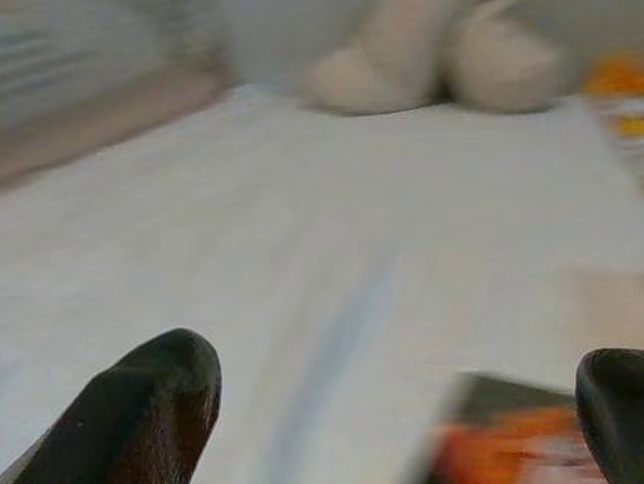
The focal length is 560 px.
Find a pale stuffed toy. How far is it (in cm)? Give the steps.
Pixel: (427, 36)
Opposite edges: (334, 50), (558, 50)
Apparent span = 558 - 334 = 224 px
Real span ≈ 37.6 cm
Distance = focal length × real span / apparent span = 560 × 37.6 / 224 = 94.0 cm
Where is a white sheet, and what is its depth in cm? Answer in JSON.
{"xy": [356, 261], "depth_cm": 49.7}
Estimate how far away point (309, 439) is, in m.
0.316
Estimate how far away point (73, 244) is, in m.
0.549
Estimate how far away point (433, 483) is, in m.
0.279
